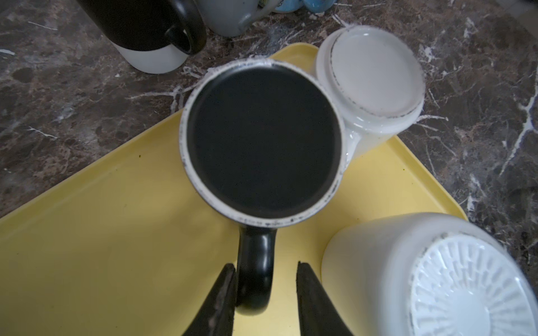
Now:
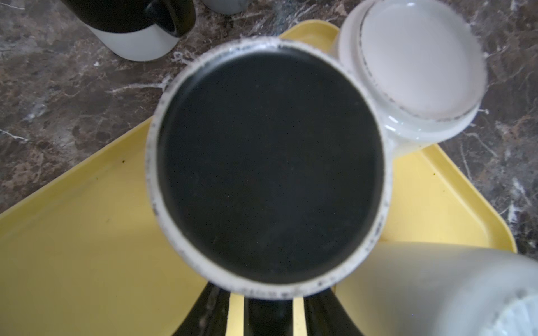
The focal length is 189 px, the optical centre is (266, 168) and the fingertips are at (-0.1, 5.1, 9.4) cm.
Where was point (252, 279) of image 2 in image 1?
[246, 213]
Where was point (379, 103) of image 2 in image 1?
[345, 106]
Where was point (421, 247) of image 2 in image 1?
[384, 217]
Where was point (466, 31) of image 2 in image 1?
[409, 53]
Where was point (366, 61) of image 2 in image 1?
[335, 75]
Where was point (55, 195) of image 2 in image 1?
[81, 183]
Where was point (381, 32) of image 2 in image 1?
[348, 54]
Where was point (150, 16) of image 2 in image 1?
[168, 38]
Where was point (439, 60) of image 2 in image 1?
[390, 74]
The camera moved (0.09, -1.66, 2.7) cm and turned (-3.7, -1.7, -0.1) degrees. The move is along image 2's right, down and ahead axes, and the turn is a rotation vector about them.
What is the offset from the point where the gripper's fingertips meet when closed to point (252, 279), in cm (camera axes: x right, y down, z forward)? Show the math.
In image 1: (246, 213)
Lens distortion: small
Without the rotation = (246, 213) rotated by (3.7, 1.7, 0.1) degrees = (252, 200)
Parallax in y = 200 − 279 = -79 px
Pixels from centre = 200 − 168 = 32 px
Depth = (focal length × move down − pixels from centre × move ahead) / parallax = (189 × (-1.66) − 32 × 2.7) / (-79) = (-313.74 − 86.4) / (-79) = -400.14 / (-79) = 5.1 cm
Right of the camera ≈ -0.4 cm
Down from the camera ≈ 2.8 cm
From the fingertips = (right, down, depth) − fingertips = (-0.4, 2.8, 5.1) − (-0.1, 5.1, 9.4) = (-0.3, -2.3, -4.3) cm
Is that point where the fingertips would close? no
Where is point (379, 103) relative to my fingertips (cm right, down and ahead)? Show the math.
In image 1: (345, 106)
Lens distortion: small
Without the rotation = (345, 106) rotated by (3.7, 1.7, 0.1) degrees = (354, 91)
Parallax in x = 354 − 379 = -25 px
Pixels from centre = 354 − 266 = 88 px
Depth = (focal length × move right − pixels from centre × move ahead) / parallax = (189 × 0.09 − 88 × 2.7) / (-25) = (17.01 − 237.6) / (-25) = -220.59 / (-25) = 8.8 cm
Right of the camera ≈ 5.3 cm
Down from the camera ≈ -2.8 cm
From the fingertips = (right, down, depth) − fingertips = (5.3, -2.8, 8.8) − (-0.1, 5.1, 9.4) = (5.4, -7.9, -0.6) cm
Is that point where the fingertips would close? no
